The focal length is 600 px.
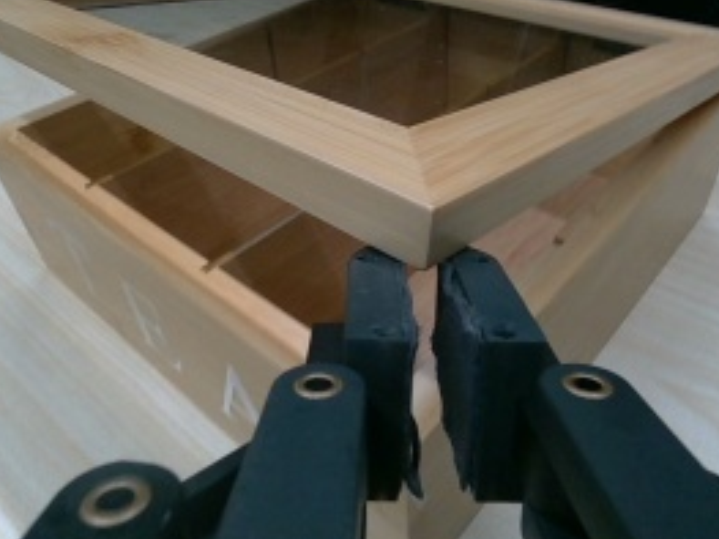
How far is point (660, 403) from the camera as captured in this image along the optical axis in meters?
0.212

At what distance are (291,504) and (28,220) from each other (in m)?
0.258

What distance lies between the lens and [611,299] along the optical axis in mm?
205

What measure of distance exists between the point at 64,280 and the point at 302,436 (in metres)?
0.257

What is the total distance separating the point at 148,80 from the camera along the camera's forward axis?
154 millimetres

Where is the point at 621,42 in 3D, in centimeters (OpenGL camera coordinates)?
(11.6, 10.0, -25.7)

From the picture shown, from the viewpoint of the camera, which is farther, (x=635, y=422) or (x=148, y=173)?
(x=148, y=173)

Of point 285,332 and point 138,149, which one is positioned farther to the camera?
point 138,149

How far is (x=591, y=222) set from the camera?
171mm

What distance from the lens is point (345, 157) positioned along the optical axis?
9.9 cm

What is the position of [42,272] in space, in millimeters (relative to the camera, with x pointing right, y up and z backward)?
(-156, -1, -293)

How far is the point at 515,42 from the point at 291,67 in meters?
0.120

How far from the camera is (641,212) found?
185 mm

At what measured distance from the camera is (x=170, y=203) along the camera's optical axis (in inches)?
9.23

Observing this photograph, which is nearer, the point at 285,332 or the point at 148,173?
the point at 285,332

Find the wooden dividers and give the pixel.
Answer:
(239, 244)

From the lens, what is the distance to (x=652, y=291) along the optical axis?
25.3cm

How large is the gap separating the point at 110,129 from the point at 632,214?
0.226 meters
